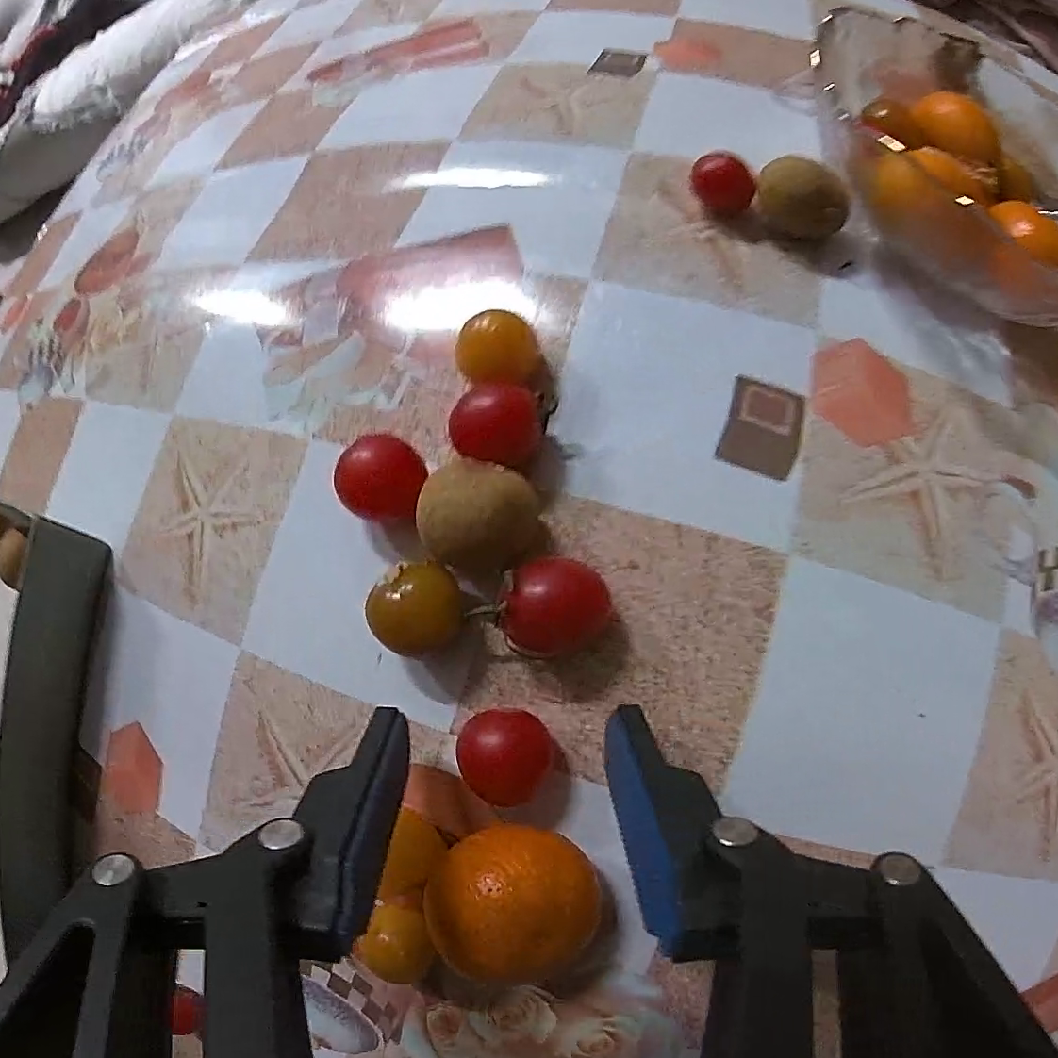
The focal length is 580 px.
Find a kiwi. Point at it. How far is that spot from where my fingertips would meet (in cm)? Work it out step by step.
Where the fingertips would meet: pixel (509, 737), depth ≈ 12.9 cm
Kiwi: pixel (479, 510), depth ≈ 12.1 cm
Ahead = object depth − fingertip depth = 12.1 − 12.9 = -0.8 cm
Right of the fingertips ≈ -0.6 cm
Down from the fingertips ≈ -5.0 cm
Total distance = √(ahead² + right² + down²) = √((-0.8)² + (-0.6)² + (-5.0)²) = 5.1 cm
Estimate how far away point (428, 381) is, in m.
0.15
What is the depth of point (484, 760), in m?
0.12
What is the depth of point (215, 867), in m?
0.07
